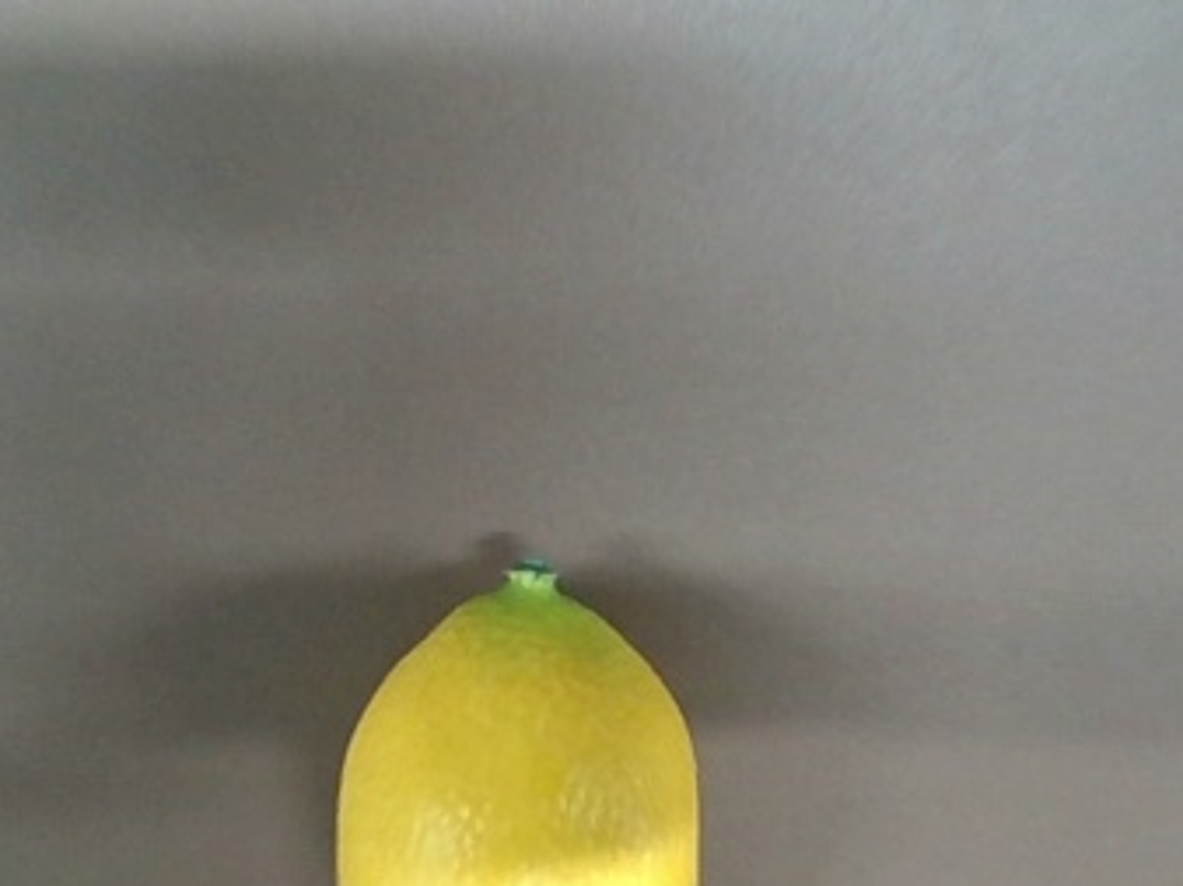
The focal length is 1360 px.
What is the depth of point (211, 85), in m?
0.219
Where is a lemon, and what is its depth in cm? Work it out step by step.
Location: (519, 821)
Opposite edges: (341, 824), (698, 824)
Apparent size = 698 − 341 = 357 px
Real size ≈ 5.7 cm
Distance from the camera = focal length × real size ÷ apparent size = 1360 × 5.7 ÷ 357 = 21.7 cm
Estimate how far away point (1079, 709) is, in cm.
25.7
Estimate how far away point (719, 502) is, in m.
0.243
